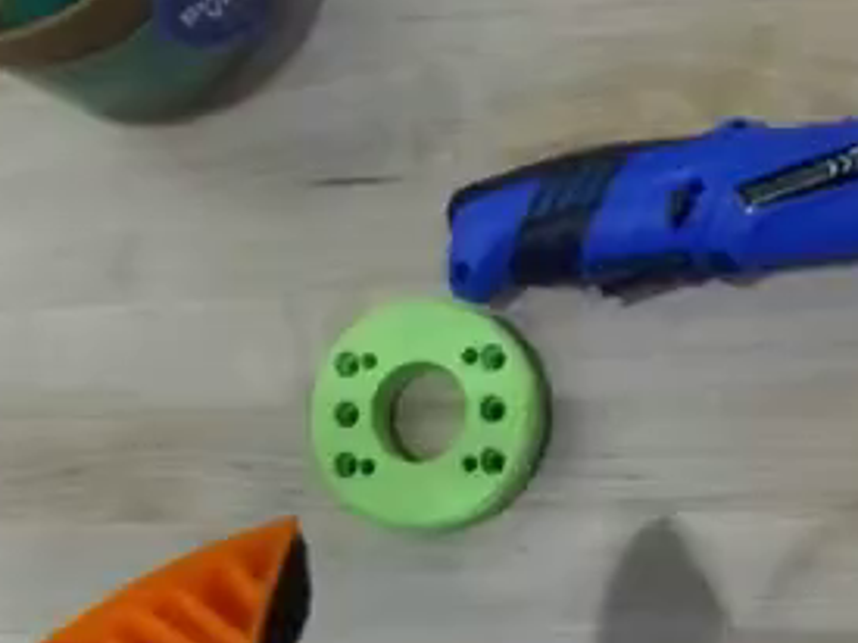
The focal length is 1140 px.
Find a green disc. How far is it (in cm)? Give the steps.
Location: (416, 335)
Edge pixels: (313, 415), (544, 415)
Size in the image = 544 − 313 = 231 px
Real size ≈ 8.9 cm
Depth = focal length × real size ÷ size in the image = 1140 × 8.9 ÷ 231 = 43.9 cm
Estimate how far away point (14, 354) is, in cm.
48.8
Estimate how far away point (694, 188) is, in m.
0.388
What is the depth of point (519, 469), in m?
0.419
